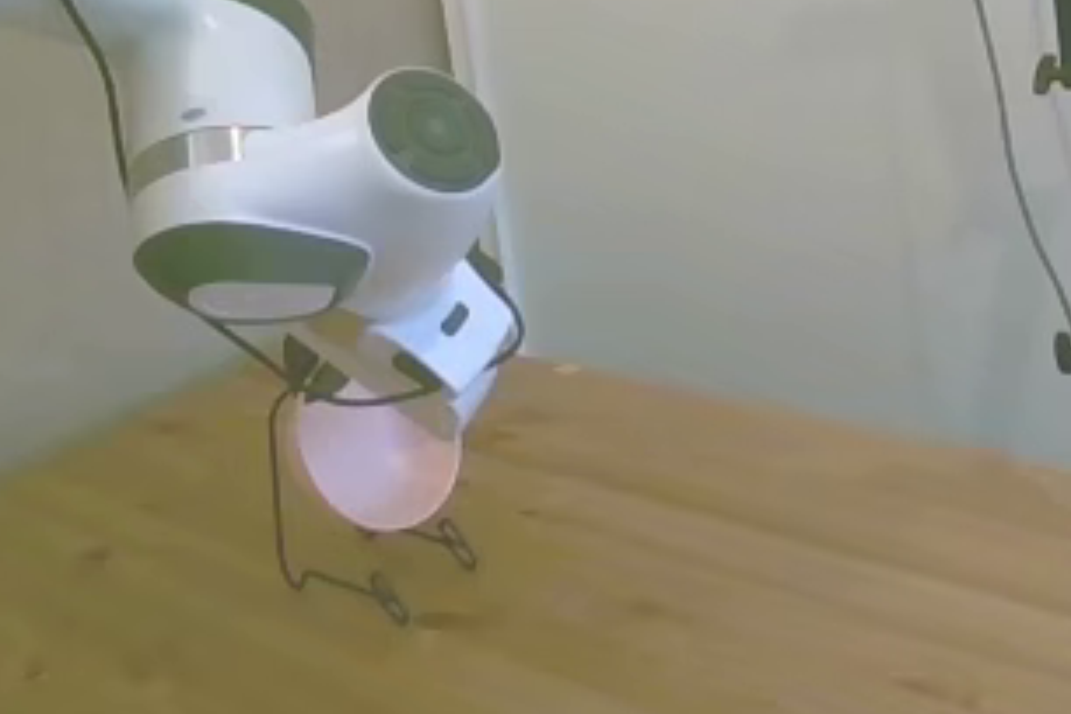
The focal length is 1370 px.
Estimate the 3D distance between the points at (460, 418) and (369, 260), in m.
0.161
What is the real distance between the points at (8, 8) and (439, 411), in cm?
33.8
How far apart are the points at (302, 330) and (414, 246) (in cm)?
19.2
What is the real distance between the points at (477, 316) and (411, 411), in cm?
9.2
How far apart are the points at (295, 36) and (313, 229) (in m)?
0.115
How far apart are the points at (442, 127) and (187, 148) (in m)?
0.120
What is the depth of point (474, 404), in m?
0.793
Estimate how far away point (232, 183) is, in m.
0.633
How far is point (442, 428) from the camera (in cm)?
82.1
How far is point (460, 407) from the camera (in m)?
0.782
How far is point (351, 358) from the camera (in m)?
0.821
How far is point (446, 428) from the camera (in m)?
0.817
